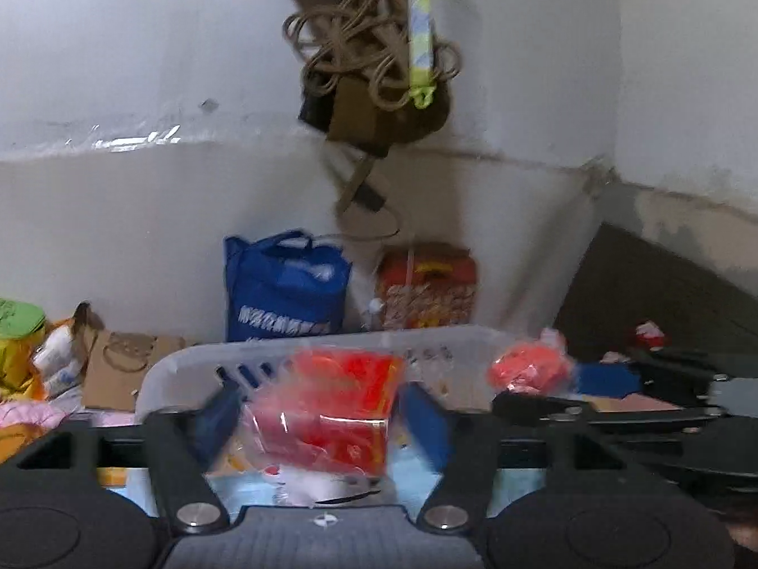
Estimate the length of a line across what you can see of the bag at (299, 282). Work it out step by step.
True size ≈ 25.6 cm
Opposite edges: (227, 288), (348, 279)
Apparent size = √((348 − 227)² + (288 − 279)²) = 121 px
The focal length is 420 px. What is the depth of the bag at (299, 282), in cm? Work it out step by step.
Depth = focal length × true size / apparent size = 420 × 25.6 / 121 = 88.9 cm
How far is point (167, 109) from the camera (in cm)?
76.9
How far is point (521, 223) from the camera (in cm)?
107.3
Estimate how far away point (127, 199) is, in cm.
81.6
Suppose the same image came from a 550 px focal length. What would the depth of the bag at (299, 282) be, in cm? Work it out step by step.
Depth = focal length × true size / apparent size = 550 × 25.6 / 121 = 116.4 cm
